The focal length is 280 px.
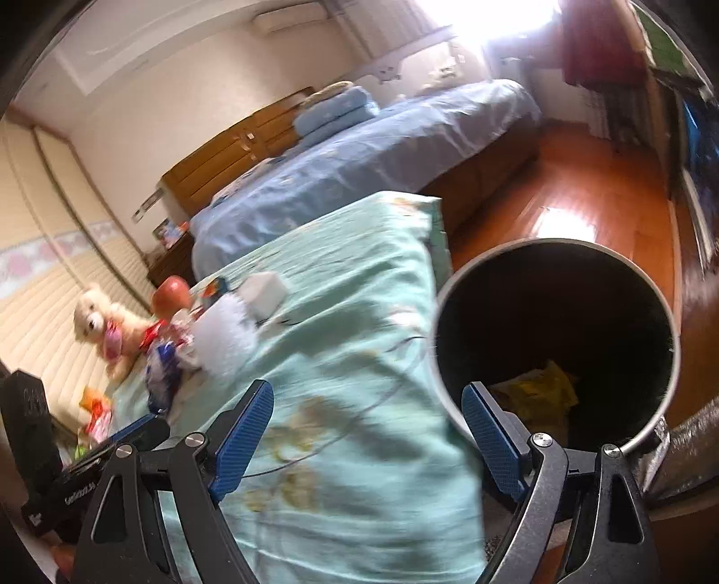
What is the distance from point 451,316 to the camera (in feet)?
0.723

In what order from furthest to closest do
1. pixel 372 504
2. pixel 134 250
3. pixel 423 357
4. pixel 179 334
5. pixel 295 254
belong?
pixel 134 250 > pixel 295 254 > pixel 179 334 > pixel 423 357 > pixel 372 504

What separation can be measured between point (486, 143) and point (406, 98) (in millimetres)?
1312

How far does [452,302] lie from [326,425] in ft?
0.455

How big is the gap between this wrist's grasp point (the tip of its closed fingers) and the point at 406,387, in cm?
4.0

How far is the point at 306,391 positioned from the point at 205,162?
265.5cm

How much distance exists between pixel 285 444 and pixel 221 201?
2.176 meters

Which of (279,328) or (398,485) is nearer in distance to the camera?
(398,485)

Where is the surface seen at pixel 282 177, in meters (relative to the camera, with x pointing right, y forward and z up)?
(-0.223, 0.664, 0.352)

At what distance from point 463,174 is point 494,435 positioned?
3.427 ft

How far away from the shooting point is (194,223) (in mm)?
1753

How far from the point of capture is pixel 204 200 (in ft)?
6.772

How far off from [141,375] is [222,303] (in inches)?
13.52

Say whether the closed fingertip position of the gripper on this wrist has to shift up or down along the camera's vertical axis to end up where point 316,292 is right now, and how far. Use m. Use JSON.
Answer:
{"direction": "up", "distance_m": 0.052}

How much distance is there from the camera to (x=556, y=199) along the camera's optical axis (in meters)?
0.952

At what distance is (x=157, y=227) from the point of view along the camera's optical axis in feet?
6.247

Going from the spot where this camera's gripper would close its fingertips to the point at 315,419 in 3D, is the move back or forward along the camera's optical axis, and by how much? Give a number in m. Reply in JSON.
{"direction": "forward", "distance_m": 0.040}

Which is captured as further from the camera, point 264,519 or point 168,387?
point 168,387

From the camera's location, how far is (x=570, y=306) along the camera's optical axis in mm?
223

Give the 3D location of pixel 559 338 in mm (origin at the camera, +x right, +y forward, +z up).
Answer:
(204, 238, -31)

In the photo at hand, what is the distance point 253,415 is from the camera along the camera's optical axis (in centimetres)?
9.6

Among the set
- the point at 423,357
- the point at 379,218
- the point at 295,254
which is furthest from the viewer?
the point at 295,254

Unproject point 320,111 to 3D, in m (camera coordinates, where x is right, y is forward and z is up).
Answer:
(-0.285, 1.424, 1.252)

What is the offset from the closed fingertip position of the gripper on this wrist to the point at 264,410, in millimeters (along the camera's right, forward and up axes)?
(-44, -21, -8)

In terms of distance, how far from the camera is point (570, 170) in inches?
41.42

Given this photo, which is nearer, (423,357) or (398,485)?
(398,485)

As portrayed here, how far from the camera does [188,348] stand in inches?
10.54
